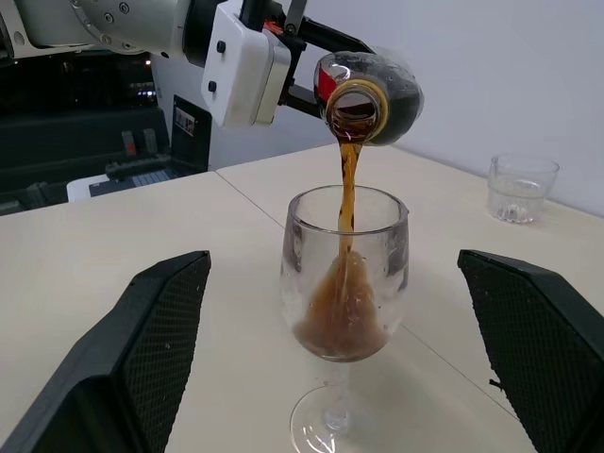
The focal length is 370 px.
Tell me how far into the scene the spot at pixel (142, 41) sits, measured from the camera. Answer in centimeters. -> 22 cm
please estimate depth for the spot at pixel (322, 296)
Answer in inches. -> 8 in
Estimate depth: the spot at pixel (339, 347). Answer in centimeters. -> 20 cm
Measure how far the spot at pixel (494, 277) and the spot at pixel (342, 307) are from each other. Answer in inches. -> 4 in
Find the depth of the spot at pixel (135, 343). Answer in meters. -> 0.06 m
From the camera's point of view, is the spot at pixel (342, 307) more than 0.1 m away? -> yes
